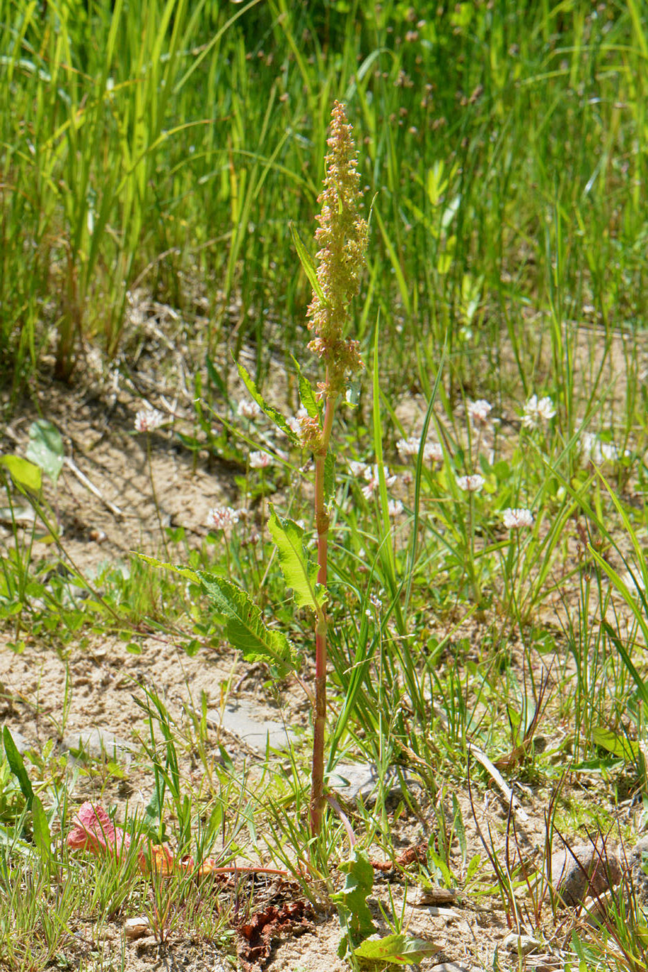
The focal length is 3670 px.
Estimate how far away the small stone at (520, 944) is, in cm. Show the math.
Endpoints: (504, 940), (540, 944)
Actual size ≈ 2.1 cm
Size in the image = √((540 - 504)² + (944 - 940)²) = 36 px
Depth = focal length · actual size / size in the image = 3670 · 2.1 / 36 = 214.1 cm
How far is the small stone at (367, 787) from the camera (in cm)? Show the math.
Endpoints: (328, 785), (420, 784)
Actual size ≈ 5.6 cm
Size in the image = √((420 - 328)² + (785 - 784)²) = 92 px
Depth = focal length · actual size / size in the image = 3670 · 5.6 / 92 = 223.4 cm
